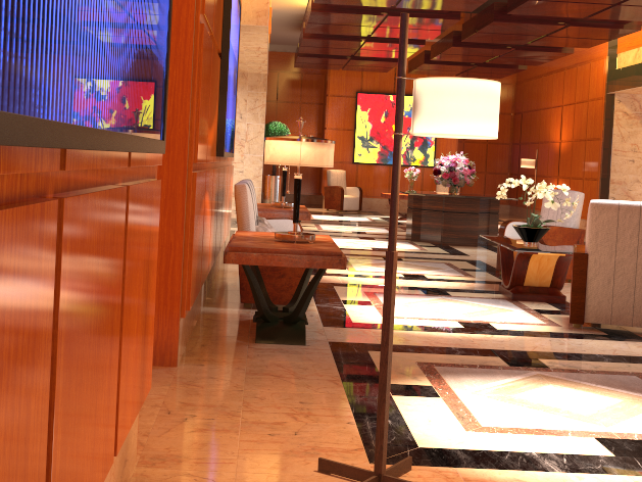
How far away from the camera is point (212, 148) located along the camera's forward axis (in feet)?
20.2

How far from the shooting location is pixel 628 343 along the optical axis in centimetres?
633

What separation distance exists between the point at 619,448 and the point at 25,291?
3.11 metres

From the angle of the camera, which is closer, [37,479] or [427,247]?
[37,479]

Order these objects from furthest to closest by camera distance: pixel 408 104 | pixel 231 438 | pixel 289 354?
1. pixel 408 104
2. pixel 289 354
3. pixel 231 438

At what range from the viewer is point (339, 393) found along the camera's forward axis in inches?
177

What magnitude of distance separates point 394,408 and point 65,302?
277cm

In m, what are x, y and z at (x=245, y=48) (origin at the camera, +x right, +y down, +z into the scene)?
(-1.11, -2.82, 13.09)

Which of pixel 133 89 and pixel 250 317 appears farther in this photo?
pixel 250 317

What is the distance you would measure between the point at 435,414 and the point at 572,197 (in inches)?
235

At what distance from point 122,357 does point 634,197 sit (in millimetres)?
16399

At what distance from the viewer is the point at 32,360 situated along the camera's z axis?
4.90 feet

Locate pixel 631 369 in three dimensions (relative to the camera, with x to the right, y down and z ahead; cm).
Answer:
(184, 75, 550)

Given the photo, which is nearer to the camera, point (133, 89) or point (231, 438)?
point (133, 89)

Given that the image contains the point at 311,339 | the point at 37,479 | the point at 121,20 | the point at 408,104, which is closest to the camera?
the point at 37,479

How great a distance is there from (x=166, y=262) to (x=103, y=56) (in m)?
3.18

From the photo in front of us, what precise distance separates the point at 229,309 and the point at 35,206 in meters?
5.32

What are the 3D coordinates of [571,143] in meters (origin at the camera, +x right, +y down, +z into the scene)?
(5.38, -2.11, 19.61)

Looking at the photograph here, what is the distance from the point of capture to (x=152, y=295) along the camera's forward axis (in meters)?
3.14

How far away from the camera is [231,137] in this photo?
7.89 m

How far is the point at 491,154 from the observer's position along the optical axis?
24251 millimetres

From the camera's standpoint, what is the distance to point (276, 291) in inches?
268

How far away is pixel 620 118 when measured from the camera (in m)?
17.4
